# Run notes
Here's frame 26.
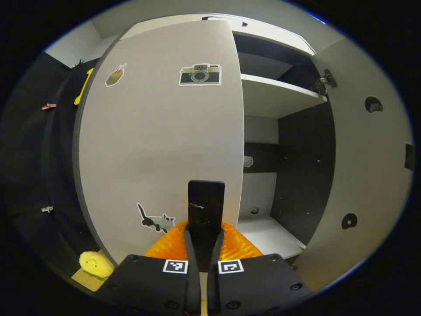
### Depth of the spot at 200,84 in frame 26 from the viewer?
158 millimeters

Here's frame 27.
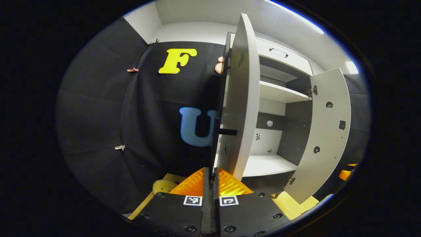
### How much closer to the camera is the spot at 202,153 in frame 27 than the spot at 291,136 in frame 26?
160 millimeters

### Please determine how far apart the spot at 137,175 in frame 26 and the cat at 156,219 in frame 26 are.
73 millimeters

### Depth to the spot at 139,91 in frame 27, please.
241 millimeters

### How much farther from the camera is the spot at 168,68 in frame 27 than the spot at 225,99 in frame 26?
77 millimeters

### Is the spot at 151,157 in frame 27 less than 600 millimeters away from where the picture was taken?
yes

